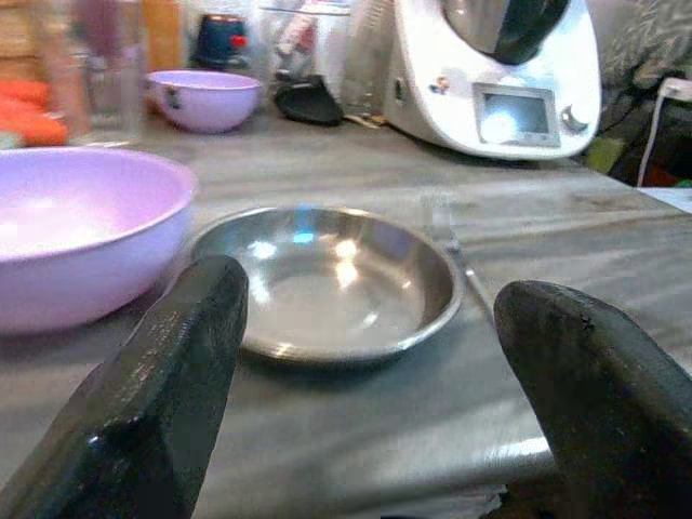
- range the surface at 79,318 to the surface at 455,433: 7.2 in.
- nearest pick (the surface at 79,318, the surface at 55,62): The surface at 79,318.
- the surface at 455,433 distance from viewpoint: 7.6 in.
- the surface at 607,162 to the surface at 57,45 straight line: 34.6 in.
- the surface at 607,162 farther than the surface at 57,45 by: 19.5 in.
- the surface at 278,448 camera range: 7.0 in.
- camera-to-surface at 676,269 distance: 14.2 in.
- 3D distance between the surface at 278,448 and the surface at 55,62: 14.2 in.
